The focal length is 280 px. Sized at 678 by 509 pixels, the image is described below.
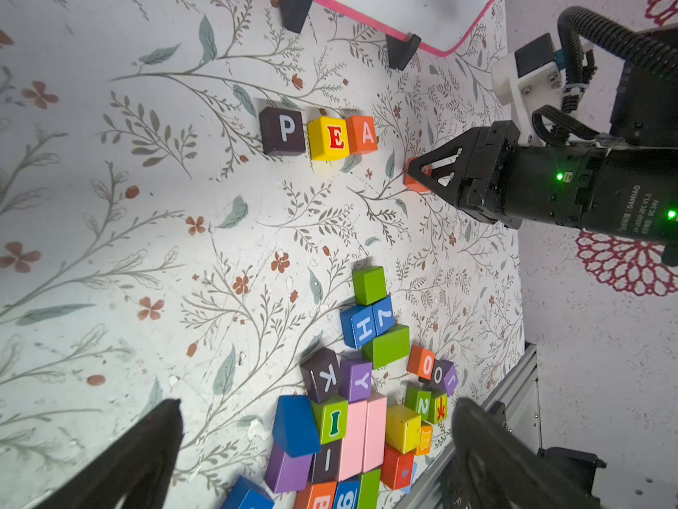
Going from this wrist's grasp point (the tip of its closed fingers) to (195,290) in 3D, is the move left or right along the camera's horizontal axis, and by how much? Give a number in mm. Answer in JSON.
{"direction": "left", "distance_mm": 93}

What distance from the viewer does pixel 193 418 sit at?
185 mm

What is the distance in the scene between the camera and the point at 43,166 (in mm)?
140

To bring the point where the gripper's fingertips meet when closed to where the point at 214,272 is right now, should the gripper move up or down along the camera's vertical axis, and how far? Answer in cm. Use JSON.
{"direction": "up", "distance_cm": 3.8}

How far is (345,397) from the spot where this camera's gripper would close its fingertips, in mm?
178

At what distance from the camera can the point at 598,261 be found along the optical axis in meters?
0.54

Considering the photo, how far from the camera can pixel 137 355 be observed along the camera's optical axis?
0.17m

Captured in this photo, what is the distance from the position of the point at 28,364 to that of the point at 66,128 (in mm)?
115

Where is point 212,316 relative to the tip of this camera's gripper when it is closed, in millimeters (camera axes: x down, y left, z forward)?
(-10, 85, 98)

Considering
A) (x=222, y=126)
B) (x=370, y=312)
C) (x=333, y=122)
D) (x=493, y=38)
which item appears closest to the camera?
(x=222, y=126)

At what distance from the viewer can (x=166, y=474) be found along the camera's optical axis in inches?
3.15

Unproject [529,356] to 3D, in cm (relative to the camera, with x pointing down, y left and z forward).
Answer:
(19.8, -39.4, 60.4)

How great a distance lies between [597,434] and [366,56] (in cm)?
78.8

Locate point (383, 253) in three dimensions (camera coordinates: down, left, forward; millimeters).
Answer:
(-2, -47, 311)

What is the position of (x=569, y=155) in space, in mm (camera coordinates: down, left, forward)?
(-71, -177, 224)

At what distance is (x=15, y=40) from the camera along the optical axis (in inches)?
5.24

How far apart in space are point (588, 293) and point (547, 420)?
29.3cm

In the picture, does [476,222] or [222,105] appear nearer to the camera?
[222,105]

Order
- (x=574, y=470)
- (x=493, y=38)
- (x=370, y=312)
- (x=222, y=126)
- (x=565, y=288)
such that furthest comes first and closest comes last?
(x=565, y=288), (x=493, y=38), (x=574, y=470), (x=370, y=312), (x=222, y=126)

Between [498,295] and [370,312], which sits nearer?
[370,312]

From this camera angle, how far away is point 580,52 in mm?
223

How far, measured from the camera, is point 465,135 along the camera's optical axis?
275 millimetres

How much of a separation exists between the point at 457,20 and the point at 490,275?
0.35m

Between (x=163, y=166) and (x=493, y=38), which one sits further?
(x=493, y=38)

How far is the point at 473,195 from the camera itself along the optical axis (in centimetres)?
25.5

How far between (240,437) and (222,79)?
243 mm

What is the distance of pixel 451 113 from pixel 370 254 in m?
0.25
